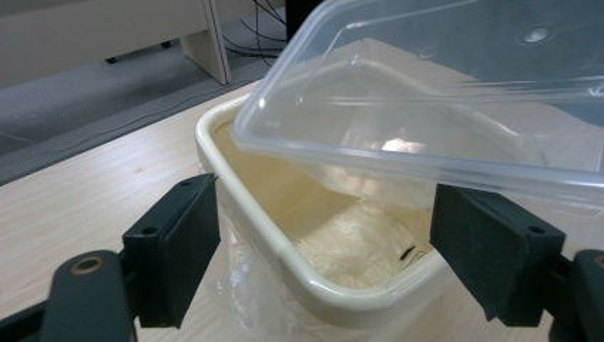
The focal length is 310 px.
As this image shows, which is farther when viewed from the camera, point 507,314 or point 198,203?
point 198,203

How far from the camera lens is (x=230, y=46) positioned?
7.172 ft

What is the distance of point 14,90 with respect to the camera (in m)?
1.905

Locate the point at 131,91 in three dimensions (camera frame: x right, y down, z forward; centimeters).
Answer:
(-103.2, -48.1, 186.2)

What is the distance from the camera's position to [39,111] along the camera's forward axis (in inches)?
68.26

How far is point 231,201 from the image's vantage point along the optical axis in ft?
0.525

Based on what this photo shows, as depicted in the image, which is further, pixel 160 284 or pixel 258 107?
pixel 258 107

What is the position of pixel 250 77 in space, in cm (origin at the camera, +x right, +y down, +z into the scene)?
(-32.2, -57.7, 190.6)

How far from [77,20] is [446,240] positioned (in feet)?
5.541

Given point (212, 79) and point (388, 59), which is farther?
point (212, 79)

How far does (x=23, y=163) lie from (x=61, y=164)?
1433 mm

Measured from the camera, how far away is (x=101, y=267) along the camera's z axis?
0.062 m

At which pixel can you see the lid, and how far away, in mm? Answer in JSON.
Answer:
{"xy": [428, 86], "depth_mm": 178}

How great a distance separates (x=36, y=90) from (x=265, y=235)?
2.460 m

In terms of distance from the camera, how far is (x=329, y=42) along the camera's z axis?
185mm

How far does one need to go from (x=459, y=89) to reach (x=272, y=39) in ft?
7.526

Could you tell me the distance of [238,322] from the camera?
0.252m

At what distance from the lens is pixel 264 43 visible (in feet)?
7.232
